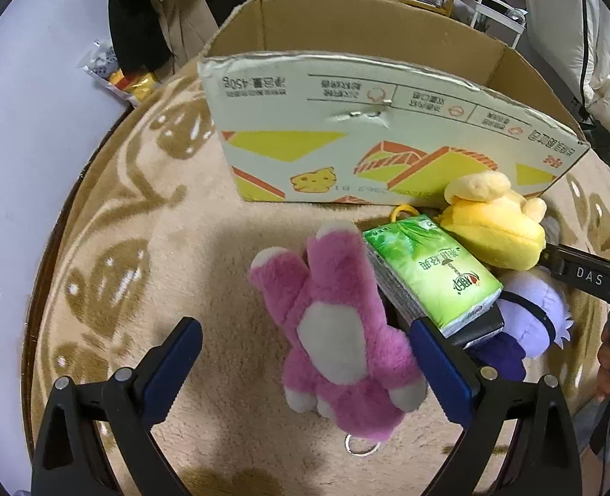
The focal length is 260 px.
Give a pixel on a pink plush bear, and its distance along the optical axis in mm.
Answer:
(339,337), 105 mm

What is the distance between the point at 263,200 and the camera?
6.97 inches

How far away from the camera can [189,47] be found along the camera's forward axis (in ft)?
2.161

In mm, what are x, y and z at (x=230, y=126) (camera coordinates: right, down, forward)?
(-36, -58, 109)

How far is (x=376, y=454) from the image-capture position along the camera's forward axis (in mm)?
123

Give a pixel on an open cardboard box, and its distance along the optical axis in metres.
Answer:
(372, 134), 0.112 metres

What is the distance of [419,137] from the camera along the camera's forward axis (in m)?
0.110

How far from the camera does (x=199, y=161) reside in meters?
0.209

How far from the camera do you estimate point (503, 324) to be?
11.9 centimetres

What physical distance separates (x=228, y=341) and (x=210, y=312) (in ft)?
0.075

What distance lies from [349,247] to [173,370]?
0.277 ft

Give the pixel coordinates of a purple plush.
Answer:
(533,320)

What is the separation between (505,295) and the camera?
0.131 metres

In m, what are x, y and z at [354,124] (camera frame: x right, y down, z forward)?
(0.023, -0.057, 0.107)

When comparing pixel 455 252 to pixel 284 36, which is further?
pixel 284 36

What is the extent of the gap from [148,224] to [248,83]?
159 mm

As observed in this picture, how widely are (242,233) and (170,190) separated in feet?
0.294

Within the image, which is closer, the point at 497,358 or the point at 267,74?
the point at 267,74

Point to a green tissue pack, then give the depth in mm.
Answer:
[430, 271], 119 mm

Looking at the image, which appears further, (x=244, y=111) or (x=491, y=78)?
(x=491, y=78)

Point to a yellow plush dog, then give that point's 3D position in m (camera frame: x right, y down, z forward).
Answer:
[496, 225], at (0.100, -0.012, 0.106)

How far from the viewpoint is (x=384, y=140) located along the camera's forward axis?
0.116 metres
